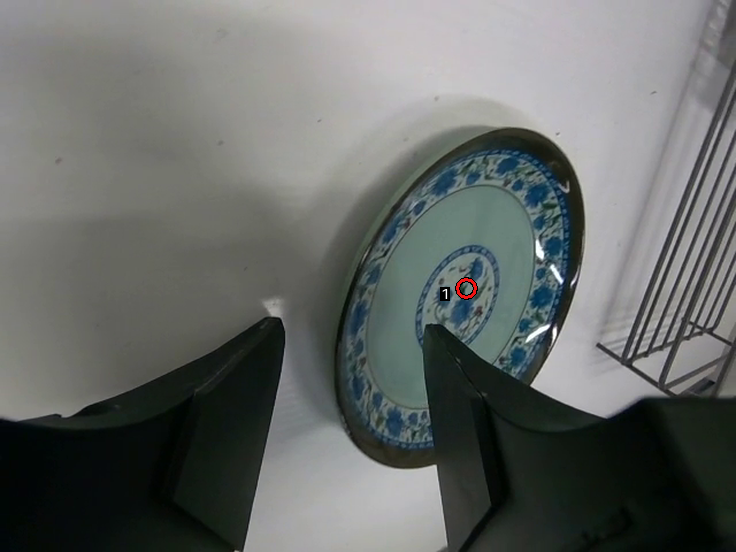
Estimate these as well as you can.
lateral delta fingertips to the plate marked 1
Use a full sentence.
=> Measured sideways from the fingers, the position of the plate marked 1 is 2.0 inches right.
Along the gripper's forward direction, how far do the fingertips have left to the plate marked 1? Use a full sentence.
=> The forward offset of the plate marked 1 from the gripper's fingertips along the tool axis is 1.8 inches.
